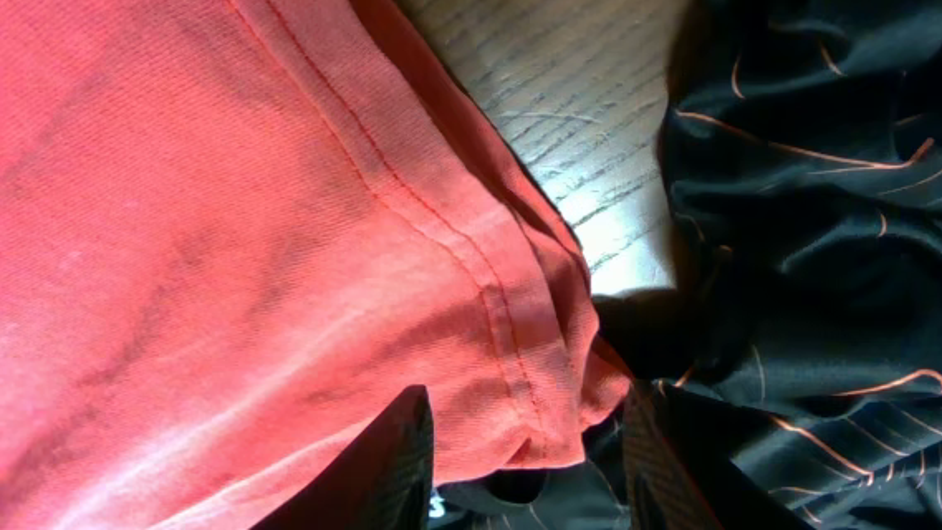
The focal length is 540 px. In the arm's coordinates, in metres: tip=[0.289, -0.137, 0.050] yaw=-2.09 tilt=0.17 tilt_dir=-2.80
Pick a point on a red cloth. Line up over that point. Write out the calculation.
Red cloth: pixel (288, 249)
Spot straight below the gripper: (500, 266)
Offset right in the picture ≈ -0.053 m
Offset up in the picture ≈ 0.004 m
Picture right, in the arm's axes = (cos(yaw), sin(yaw)) = (cos(-2.09), sin(-2.09)) = (-0.496, -0.868)
Picture up, in the arm's axes = (-sin(yaw), cos(yaw)) = (0.868, -0.496)
Move = offset right × picture right + offset up × picture up = -0.053 × (-0.496, -0.868) + 0.004 × (0.868, -0.496) = (0.030, 0.044) m
Goal = tip + move = (0.289, -0.137) + (0.030, 0.044) = (0.319, -0.093) m
Distance to move = √(0.030² + 0.044²) = 0.053 m
Lined up before the move (within 0.02 m)? 0.053 ≥ 0.02, so no
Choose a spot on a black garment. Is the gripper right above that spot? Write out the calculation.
Black garment: pixel (863, 148)
Spot straight below the gripper: (500, 266)
Offset right in the picture ≈ 0.075 m
Offset up in the picture ≈ 0.036 m
Picture right, in the arm's axes = (cos(yaw), sin(yaw)) = (cos(-2.09), sin(-2.09)) = (-0.496, -0.868)
Picture up, in the arm's axes = (-sin(yaw), cos(yaw)) = (0.868, -0.496)
Move = offset right × picture right + offset up × picture up = 0.075 × (-0.496, -0.868) + 0.036 × (0.868, -0.496) = (-0.006, -0.083) m
Goal = tip + move = (0.289, -0.137) + (-0.006, -0.083) = (0.283, -0.220) m
Distance to move = √((-0.006)² + (-0.083)²) = 0.083 m
Lined up (within 0.02 m)? 0.083 ≥ 0.02, so no
